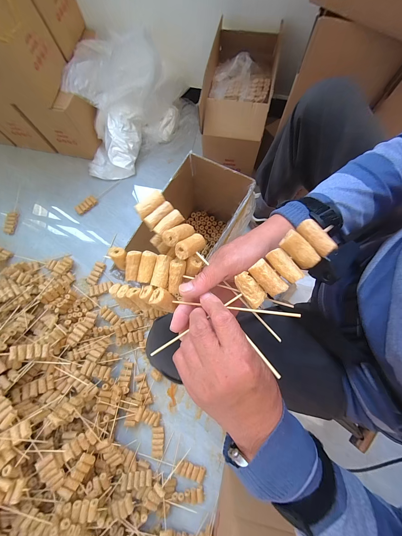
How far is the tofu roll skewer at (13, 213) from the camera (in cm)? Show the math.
Edges: (20, 185), (7, 235)
Real span ~ 21.6 cm
Apparent span = sqrt((20 - 7)**2 + (235 - 185)**2) = 52 px
Focal length ~ 210 px
Depth = focal length * real span / apparent span = 210 * 21.6 / 52 = 87.2 cm
